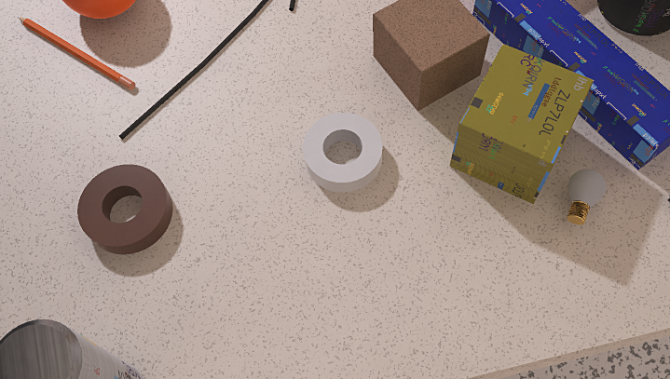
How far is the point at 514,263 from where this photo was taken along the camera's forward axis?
0.54 metres

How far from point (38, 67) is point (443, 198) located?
0.38 metres

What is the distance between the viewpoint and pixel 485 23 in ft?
2.05

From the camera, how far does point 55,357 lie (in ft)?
1.27

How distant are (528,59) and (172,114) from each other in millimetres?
300

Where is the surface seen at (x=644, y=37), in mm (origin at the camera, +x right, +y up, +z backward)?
(275, 135, -615)

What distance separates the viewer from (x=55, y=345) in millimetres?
389

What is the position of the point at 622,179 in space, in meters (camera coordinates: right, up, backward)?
(0.232, 0.008, -0.559)

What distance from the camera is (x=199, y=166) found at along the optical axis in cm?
58.3

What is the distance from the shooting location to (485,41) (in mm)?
559

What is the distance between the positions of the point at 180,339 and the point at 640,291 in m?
0.35

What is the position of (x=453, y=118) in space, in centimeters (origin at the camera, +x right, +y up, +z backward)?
(10.0, 6.0, -59.0)

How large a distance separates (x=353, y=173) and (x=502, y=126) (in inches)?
4.79

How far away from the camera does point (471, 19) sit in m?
0.56

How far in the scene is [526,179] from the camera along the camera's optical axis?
0.53 metres

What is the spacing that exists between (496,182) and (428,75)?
100 millimetres

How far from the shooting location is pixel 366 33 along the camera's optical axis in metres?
0.63
